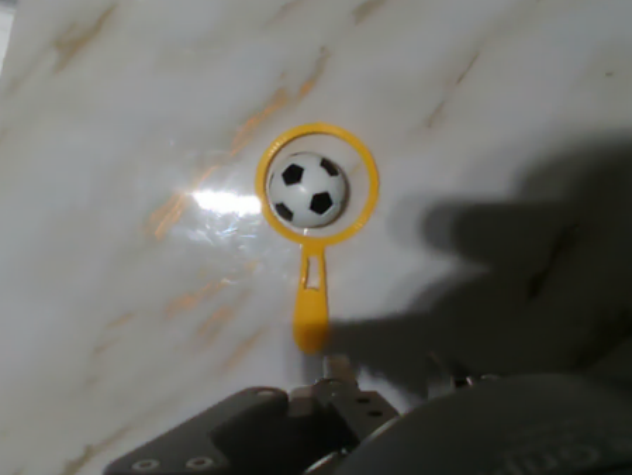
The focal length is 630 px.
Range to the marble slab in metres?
0.319m.
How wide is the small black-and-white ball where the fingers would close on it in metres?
0.036m.
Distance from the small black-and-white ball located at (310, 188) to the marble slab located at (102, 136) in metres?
0.114m.
